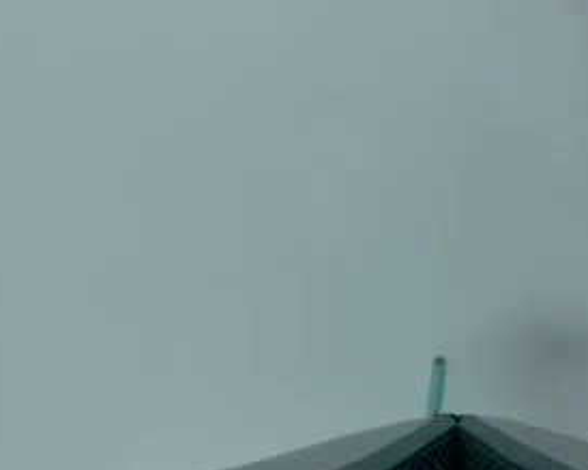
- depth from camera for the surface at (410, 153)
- Approximately 511 millimetres.
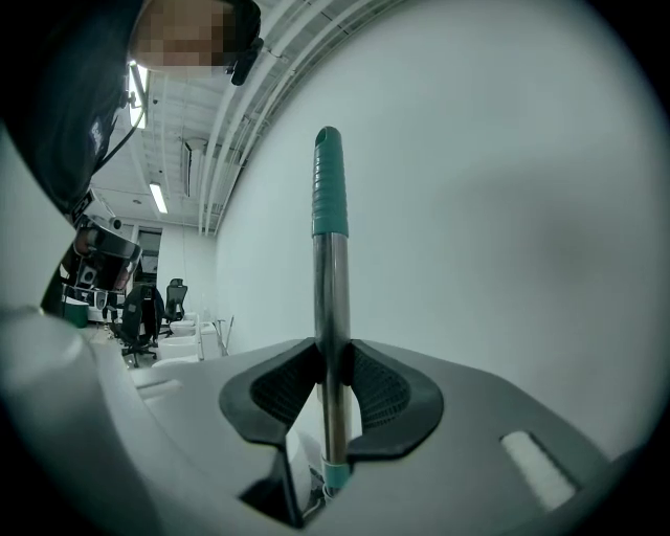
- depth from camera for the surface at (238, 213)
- Approximately 1548 millimetres.
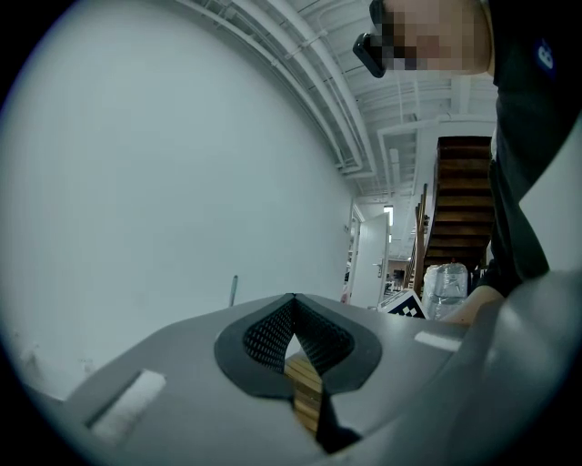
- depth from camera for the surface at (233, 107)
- Approximately 598 millimetres.
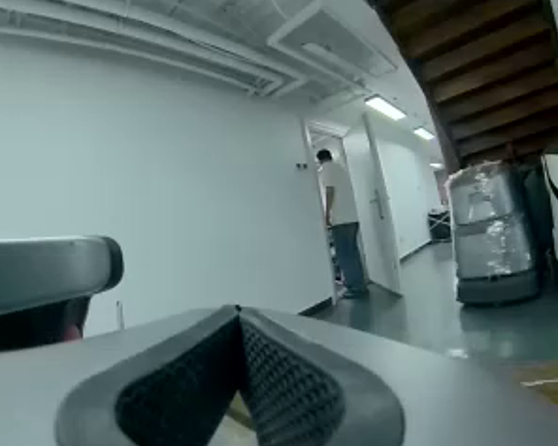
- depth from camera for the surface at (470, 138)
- Approximately 2520 millimetres.
